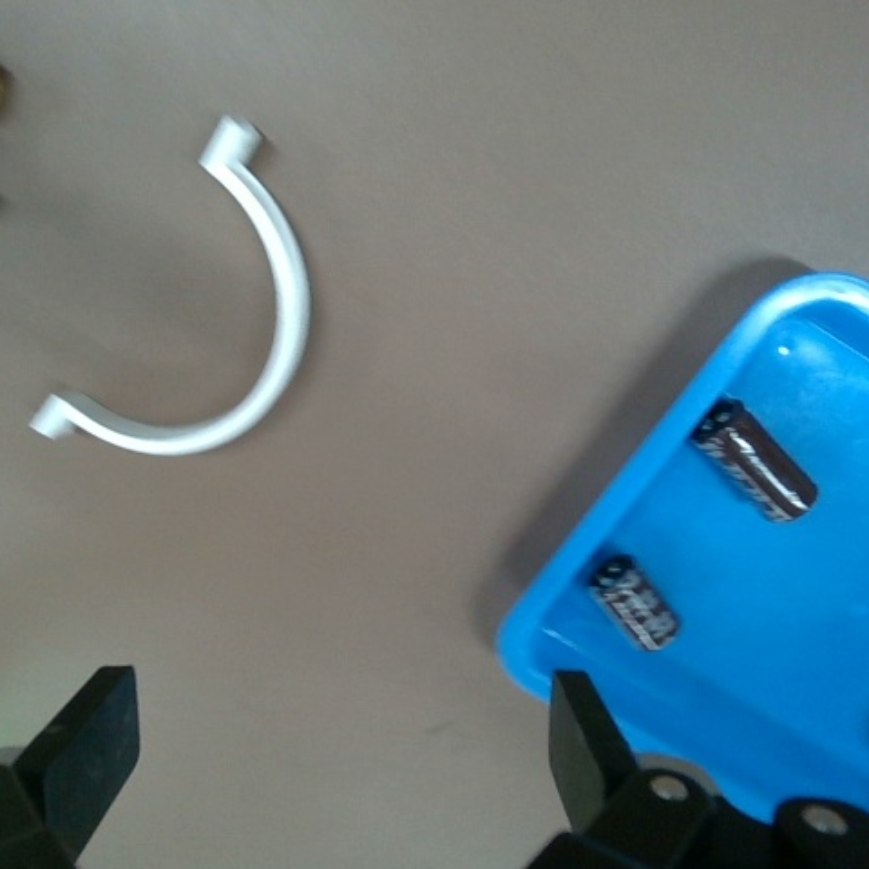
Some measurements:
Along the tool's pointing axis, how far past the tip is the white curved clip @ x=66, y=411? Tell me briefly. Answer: 21.8 cm forward.
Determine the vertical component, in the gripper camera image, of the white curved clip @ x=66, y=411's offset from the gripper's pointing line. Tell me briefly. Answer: Go 6.0 cm up.
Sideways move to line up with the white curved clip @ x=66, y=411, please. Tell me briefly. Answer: Estimate: 16.3 cm to the left.
